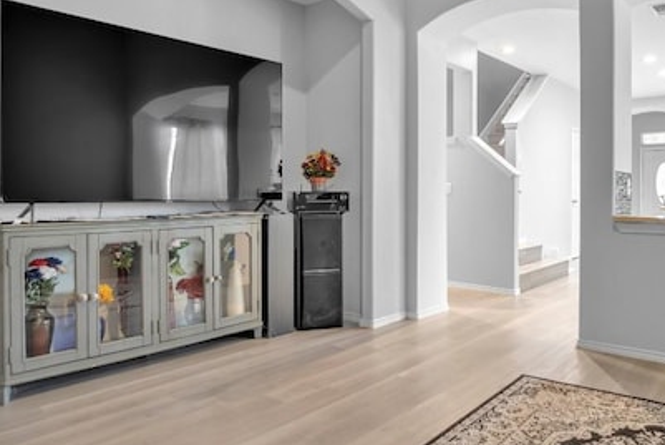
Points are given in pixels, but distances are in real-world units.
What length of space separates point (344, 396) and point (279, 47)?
2975mm

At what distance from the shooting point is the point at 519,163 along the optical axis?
6757mm

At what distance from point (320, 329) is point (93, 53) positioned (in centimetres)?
242

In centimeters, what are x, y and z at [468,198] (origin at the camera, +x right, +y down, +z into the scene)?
(145, -26, 583)

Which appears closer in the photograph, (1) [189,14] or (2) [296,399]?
(2) [296,399]

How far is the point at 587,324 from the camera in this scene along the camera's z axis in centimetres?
361

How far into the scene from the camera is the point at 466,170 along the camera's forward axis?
5.84 metres

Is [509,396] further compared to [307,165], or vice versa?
[307,165]

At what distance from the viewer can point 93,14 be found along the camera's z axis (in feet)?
12.0

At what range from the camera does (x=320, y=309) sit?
14.3ft

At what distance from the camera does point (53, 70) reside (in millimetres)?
3212

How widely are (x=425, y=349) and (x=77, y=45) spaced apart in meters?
2.80

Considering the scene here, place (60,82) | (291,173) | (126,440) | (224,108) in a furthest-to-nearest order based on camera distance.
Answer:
(291,173) → (224,108) → (60,82) → (126,440)

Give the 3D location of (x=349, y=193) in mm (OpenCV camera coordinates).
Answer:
(142, -236, 4494)

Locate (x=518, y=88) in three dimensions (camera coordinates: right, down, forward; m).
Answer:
(2.48, -1.78, 7.23)

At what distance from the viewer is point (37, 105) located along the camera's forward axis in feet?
10.4

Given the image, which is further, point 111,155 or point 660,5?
point 660,5

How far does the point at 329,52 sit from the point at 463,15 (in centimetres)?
114

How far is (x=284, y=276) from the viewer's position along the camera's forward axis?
4.22 m

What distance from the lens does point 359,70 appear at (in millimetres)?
4456

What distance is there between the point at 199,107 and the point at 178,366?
168 centimetres

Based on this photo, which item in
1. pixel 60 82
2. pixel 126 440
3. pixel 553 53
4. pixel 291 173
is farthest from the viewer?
pixel 553 53

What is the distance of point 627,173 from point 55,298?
3.54 m
